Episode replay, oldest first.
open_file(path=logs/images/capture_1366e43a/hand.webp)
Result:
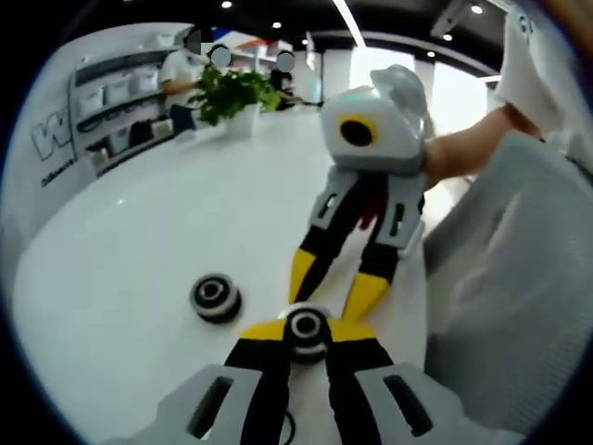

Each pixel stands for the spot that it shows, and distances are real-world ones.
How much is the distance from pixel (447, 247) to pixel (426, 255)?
Best guess: 3.4 cm.
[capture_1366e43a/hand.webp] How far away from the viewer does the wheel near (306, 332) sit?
11.5 cm or so.
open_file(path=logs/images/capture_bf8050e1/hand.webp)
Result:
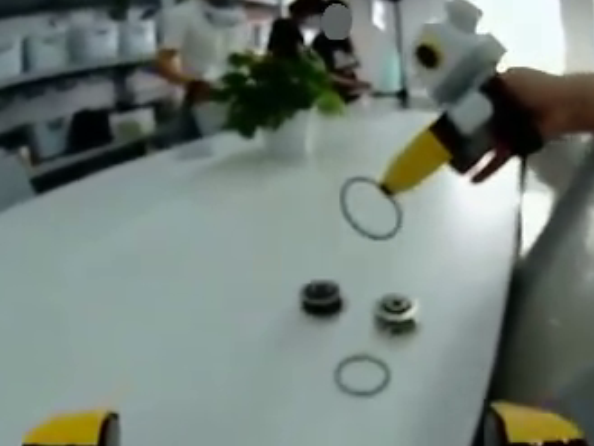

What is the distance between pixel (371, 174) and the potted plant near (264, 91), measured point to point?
Close to 35.0 cm.
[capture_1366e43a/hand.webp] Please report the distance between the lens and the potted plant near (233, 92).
Close to 54.5 cm.
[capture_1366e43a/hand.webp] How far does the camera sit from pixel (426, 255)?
Close to 21.9 cm.
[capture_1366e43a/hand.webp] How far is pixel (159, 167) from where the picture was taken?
Estimated at 47.0 cm.
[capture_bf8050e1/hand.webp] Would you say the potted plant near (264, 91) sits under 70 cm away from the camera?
no
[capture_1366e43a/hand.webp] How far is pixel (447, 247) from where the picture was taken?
It's roughly 19.0 cm from the lens.
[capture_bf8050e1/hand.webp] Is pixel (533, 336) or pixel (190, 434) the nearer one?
pixel (190, 434)
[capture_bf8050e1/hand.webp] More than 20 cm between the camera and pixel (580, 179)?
yes
